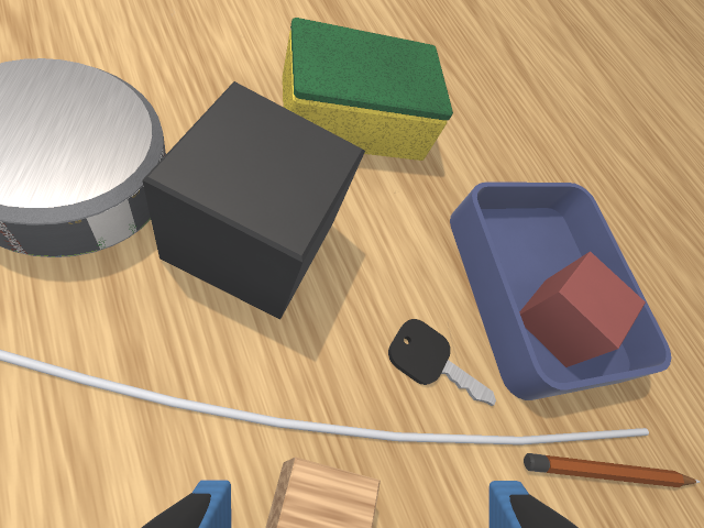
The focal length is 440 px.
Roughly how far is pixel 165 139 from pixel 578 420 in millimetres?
256

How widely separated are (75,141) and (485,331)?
0.677ft

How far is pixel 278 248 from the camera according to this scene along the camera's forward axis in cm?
15.1

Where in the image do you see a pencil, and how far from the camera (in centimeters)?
(605, 471), 20.5 centimeters

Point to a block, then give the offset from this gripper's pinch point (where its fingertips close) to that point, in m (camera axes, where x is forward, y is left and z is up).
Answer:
[322, 497], offset (0.042, 0.011, -0.017)

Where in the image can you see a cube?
(249, 197)

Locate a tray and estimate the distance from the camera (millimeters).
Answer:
(531, 256), 259 millimeters

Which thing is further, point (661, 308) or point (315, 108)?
point (661, 308)

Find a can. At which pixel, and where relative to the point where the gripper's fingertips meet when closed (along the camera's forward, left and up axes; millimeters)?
(73, 157), offset (68, 111, 102)

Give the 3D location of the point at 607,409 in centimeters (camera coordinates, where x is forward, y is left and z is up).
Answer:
(22.9, -13.3, -7.6)

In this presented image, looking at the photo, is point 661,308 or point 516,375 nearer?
point 516,375

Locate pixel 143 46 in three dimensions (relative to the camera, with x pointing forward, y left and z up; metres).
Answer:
(0.254, 0.120, 0.125)

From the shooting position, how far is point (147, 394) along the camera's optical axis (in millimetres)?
170

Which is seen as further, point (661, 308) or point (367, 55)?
point (661, 308)

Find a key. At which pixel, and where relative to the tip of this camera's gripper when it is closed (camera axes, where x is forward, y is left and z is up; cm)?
[431, 360], offset (10.6, -3.6, 1.4)

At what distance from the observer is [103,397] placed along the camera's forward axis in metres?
0.17

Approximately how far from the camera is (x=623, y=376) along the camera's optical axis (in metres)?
0.21

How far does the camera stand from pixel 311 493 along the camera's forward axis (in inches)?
5.72

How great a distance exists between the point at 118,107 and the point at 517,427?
23.2cm

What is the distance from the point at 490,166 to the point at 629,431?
0.17 meters

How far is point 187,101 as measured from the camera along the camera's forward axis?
24.4 centimetres

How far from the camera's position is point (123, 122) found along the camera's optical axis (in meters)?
0.19

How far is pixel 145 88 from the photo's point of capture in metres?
0.24
